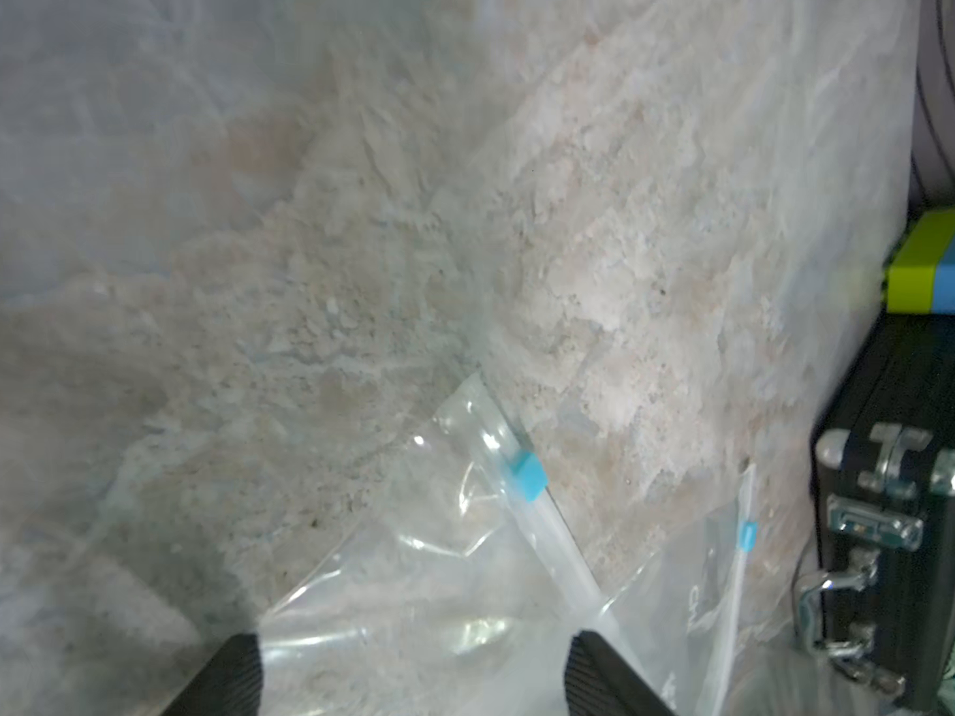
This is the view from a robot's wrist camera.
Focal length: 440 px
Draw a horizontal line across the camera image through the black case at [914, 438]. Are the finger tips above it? no
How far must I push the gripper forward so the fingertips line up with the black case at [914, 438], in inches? 5
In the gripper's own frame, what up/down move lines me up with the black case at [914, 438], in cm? 4 down
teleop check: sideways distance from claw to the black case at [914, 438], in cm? 27 right
